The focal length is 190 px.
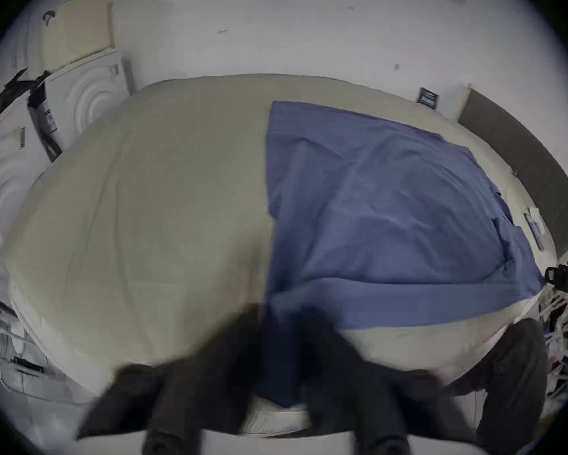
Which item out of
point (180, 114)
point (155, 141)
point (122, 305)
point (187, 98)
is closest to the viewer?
point (122, 305)

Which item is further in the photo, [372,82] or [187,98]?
[372,82]

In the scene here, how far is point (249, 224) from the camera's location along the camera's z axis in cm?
18.0

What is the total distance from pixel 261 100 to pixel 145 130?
0.284 metres

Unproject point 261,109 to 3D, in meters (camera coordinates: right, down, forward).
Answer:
(-0.047, -0.253, 0.353)

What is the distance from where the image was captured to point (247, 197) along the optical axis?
0.198 m

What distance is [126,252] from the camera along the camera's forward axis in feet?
0.484

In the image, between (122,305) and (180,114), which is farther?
(180,114)

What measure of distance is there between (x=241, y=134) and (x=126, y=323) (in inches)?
11.78

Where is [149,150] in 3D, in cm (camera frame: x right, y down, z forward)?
(-23.1, -13.3, 25.2)

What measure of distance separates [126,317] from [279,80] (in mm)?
857

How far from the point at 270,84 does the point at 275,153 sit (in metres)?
0.503

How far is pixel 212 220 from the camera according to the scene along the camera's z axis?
17.9 cm

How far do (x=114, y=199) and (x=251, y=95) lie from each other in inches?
16.80

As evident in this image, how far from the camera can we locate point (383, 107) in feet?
1.655

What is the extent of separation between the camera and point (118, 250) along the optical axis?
147mm

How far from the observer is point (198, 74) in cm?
76.5

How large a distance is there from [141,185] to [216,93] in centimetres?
42.4

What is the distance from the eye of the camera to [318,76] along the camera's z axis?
0.798 m

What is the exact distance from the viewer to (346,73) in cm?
78.7

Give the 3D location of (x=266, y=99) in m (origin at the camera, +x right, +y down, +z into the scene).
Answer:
(-0.043, -0.324, 0.406)

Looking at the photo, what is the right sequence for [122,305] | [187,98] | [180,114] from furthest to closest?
[187,98]
[180,114]
[122,305]

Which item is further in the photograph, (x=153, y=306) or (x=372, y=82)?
(x=372, y=82)
